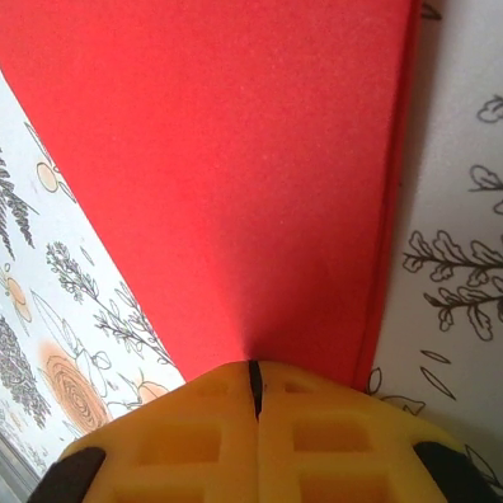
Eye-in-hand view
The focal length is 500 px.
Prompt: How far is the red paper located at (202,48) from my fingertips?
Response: 62 mm

